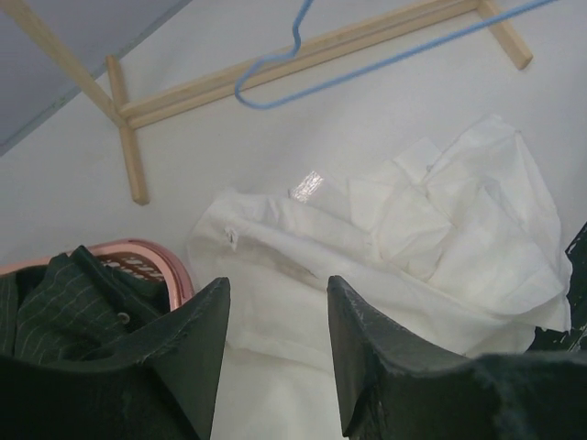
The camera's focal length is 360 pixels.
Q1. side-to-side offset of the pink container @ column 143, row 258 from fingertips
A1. Should be 12.4 cm to the left.

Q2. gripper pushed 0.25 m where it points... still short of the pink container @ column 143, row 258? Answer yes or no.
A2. no

